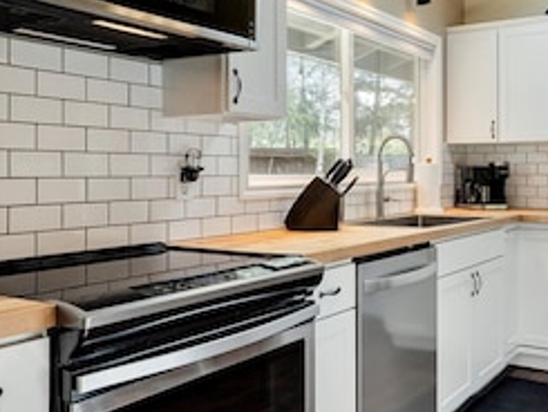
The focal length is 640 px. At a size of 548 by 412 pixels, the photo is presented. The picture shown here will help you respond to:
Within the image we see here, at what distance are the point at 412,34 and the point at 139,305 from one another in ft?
9.38

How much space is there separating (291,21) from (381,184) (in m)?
0.98

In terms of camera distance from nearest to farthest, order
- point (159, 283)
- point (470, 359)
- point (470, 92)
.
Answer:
1. point (159, 283)
2. point (470, 359)
3. point (470, 92)

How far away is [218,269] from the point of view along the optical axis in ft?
6.01

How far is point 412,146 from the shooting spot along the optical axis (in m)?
4.07

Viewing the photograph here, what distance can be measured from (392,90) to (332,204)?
1.41 m

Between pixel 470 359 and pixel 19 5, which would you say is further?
pixel 470 359

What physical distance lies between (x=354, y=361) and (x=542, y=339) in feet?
5.96

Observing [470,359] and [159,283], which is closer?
[159,283]

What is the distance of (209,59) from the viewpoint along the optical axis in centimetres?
225

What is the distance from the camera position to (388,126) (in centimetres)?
382

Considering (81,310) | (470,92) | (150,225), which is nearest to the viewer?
(81,310)

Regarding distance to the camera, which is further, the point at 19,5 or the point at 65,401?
the point at 19,5

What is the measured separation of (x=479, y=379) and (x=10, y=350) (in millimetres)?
2476

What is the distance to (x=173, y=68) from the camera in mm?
2368

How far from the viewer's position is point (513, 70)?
3826 millimetres

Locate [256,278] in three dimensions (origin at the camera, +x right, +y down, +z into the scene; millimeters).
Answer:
(-32, 190, 1753)

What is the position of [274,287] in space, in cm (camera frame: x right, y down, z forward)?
(2, 22, 184)

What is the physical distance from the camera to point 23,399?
1.36 m

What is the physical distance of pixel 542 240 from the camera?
352cm

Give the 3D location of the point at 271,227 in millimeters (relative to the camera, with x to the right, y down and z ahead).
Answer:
(13, 88, 2850)

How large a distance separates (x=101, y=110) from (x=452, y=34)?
268 cm

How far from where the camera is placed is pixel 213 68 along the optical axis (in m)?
2.24
